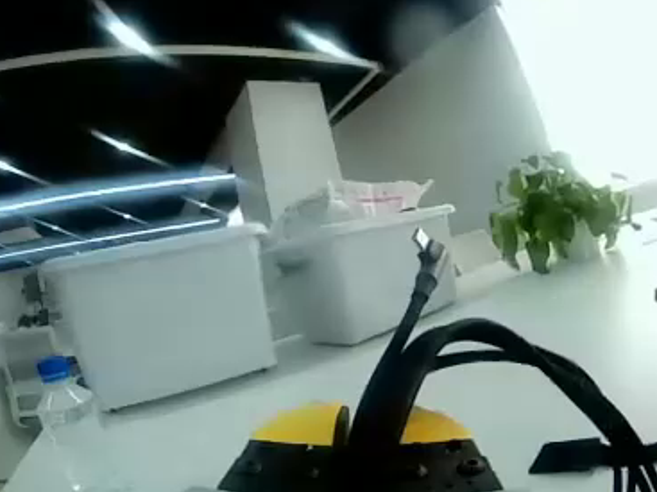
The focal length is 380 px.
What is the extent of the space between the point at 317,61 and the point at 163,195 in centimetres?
282.2

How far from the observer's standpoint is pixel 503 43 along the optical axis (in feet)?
7.748

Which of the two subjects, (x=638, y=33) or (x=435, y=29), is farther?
(x=435, y=29)

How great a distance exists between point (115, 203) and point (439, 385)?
16.630ft

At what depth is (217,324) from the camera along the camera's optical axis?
64.4 centimetres

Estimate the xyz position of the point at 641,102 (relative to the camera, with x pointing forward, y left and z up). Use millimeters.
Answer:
(1648, -1972, 883)

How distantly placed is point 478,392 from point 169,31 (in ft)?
9.927

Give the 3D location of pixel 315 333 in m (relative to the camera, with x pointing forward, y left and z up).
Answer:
(0.818, 0.029, -0.193)

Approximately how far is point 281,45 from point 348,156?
1639 millimetres

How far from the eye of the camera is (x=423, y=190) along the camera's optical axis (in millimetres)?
983

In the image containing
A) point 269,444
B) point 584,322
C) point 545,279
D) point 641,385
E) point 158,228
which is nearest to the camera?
point 269,444

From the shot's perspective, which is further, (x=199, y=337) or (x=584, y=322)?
(x=199, y=337)

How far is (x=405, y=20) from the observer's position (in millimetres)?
2781

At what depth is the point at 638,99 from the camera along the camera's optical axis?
166.3 cm

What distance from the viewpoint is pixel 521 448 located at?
227mm

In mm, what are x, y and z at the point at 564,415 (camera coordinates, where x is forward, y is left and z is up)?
(243, -188, -145)

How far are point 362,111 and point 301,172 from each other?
1327 mm

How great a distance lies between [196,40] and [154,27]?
380mm

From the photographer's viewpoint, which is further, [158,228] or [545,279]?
[158,228]

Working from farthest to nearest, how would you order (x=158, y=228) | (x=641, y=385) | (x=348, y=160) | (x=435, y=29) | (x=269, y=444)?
(x=158, y=228)
(x=348, y=160)
(x=435, y=29)
(x=641, y=385)
(x=269, y=444)

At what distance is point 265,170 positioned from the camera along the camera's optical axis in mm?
2925

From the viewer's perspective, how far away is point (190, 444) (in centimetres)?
39.0

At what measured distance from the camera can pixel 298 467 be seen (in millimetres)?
70
